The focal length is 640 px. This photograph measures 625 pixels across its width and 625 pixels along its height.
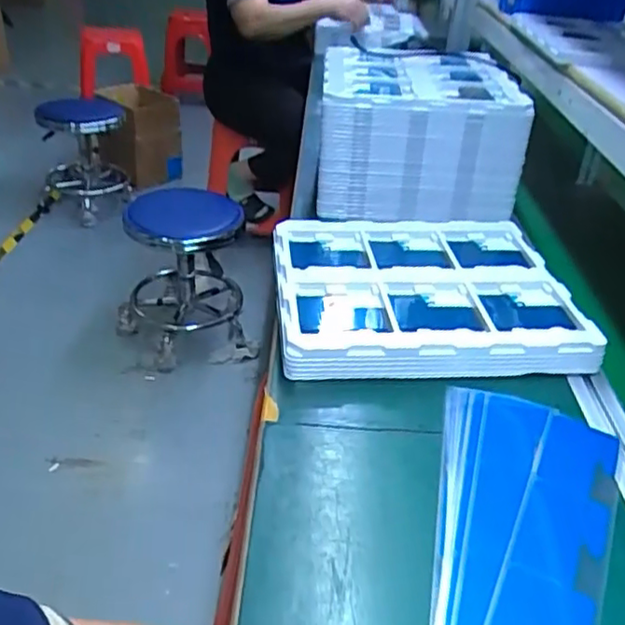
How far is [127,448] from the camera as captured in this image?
1.518 meters

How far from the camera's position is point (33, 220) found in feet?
8.308

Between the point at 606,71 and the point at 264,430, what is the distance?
609mm

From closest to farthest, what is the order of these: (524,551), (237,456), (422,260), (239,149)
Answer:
(524,551) < (422,260) < (237,456) < (239,149)

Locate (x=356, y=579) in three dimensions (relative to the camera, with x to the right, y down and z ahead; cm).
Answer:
(3.1, 18.6, 44.6)

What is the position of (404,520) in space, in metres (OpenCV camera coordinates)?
(0.069, 0.157, 0.481)

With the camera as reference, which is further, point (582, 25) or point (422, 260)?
point (582, 25)

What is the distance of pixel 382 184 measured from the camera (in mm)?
869

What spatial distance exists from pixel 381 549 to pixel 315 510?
0.059 m

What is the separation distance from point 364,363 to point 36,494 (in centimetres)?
112.0

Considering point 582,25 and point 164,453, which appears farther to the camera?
point 164,453

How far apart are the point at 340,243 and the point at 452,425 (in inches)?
12.56

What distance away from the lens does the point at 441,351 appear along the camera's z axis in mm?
621

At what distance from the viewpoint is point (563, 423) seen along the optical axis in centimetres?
58.1

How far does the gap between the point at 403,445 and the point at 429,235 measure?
332 millimetres

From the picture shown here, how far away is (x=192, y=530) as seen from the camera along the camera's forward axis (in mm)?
1336

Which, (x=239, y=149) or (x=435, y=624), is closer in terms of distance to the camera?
(x=435, y=624)

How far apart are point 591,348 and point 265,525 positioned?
14.27 inches

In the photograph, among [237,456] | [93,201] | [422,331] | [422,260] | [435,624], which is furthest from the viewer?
[93,201]

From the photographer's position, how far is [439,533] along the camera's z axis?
46.9 centimetres

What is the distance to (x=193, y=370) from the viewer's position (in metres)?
1.681

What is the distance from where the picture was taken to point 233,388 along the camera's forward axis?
1.776m

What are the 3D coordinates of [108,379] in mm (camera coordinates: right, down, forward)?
(-570, 187, 1790)
